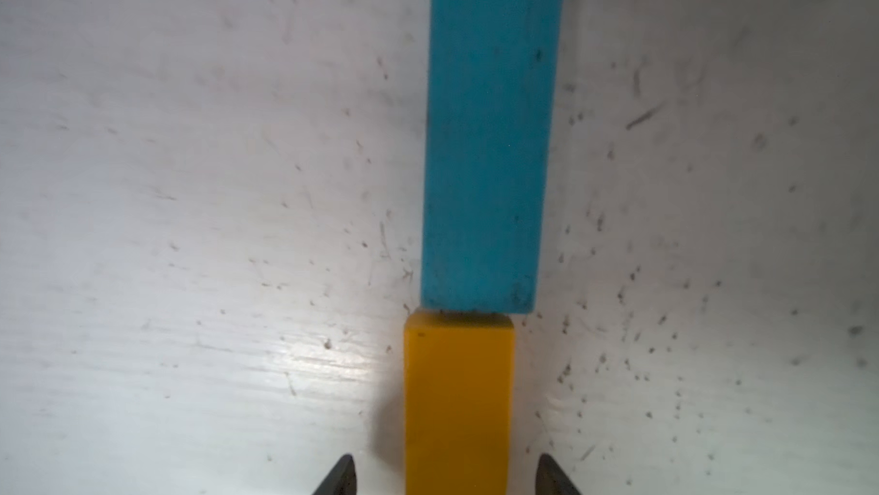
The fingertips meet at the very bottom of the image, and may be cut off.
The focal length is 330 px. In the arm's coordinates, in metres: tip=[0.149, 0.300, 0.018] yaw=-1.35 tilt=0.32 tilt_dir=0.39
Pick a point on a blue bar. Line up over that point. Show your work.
Blue bar: at (492, 39)
Going straight down, the gripper lands at: (448, 472)
Offset right in the image ≈ 0.010 m
Offset up in the image ≈ 0.104 m
Image right, in the arm's axes = (cos(yaw), sin(yaw)) = (cos(-1.35), sin(-1.35)) = (0.219, -0.976)
Image up, in the arm's axes = (-sin(yaw), cos(yaw)) = (0.976, 0.219)
Move = offset right * image right + offset up * image up = 0.010 * (0.219, -0.976) + 0.104 * (0.976, 0.219) = (0.104, 0.013) m
Target = tip + move = (0.149, 0.300) + (0.104, 0.013) = (0.253, 0.313) m
Length of the move = sqrt(0.104^2 + 0.013^2) = 0.105 m
Lined up before moving (within 0.02 m)? 0.105 >= 0.02, so no
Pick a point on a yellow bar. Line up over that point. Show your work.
Yellow bar: at (456, 346)
Going straight down, the gripper lands at: (448, 472)
Offset right in the image ≈ 0.002 m
Offset up in the image ≈ 0.036 m
Image right, in the arm's axes = (cos(yaw), sin(yaw)) = (cos(-1.35), sin(-1.35)) = (0.219, -0.976)
Image up, in the arm's axes = (-sin(yaw), cos(yaw)) = (0.976, 0.219)
Move = offset right * image right + offset up * image up = 0.002 * (0.219, -0.976) + 0.036 * (0.976, 0.219) = (0.036, 0.006) m
Target = tip + move = (0.149, 0.300) + (0.036, 0.006) = (0.185, 0.306) m
Length of the move = sqrt(0.036^2 + 0.006^2) = 0.036 m
Lined up before moving (within 0.02 m)? 0.036 >= 0.02, so no
